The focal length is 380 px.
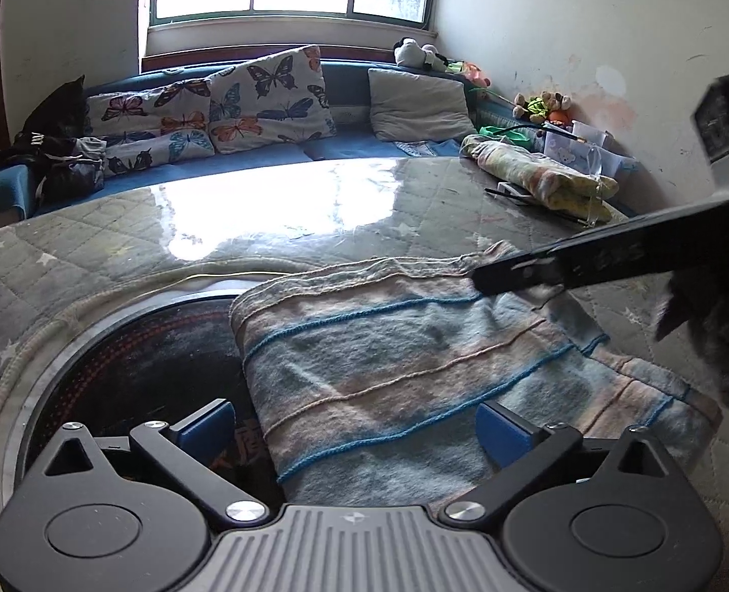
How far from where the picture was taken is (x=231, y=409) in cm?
13.1

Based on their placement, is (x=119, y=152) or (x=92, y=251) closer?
(x=92, y=251)

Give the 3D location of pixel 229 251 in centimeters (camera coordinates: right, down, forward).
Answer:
(-10.7, -3.6, 28.4)

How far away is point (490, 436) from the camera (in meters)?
0.126

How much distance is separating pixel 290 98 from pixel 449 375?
175.8 cm

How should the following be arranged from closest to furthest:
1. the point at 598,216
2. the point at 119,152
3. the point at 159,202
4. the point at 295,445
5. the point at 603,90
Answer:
the point at 295,445
the point at 159,202
the point at 598,216
the point at 119,152
the point at 603,90

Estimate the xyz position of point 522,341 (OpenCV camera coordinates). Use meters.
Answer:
(0.086, 0.024, 0.191)

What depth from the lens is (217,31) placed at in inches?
72.53

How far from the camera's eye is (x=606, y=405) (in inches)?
6.30

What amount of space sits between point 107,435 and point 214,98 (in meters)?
1.698

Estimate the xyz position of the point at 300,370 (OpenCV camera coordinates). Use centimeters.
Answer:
(-2.9, 3.3, 16.4)

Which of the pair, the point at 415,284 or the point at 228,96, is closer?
the point at 415,284

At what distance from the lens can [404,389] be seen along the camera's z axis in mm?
164

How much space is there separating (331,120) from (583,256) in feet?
5.898

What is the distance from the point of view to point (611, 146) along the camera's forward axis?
4.579ft

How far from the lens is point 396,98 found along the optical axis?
181.5 cm

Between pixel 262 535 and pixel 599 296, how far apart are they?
1.099 ft

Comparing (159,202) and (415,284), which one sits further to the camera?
(159,202)

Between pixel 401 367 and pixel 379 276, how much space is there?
61 mm

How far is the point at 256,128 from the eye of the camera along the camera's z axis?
59.90 inches

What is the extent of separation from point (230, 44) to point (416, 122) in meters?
1.353

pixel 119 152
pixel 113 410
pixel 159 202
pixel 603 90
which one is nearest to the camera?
pixel 113 410

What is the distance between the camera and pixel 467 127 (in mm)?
1873
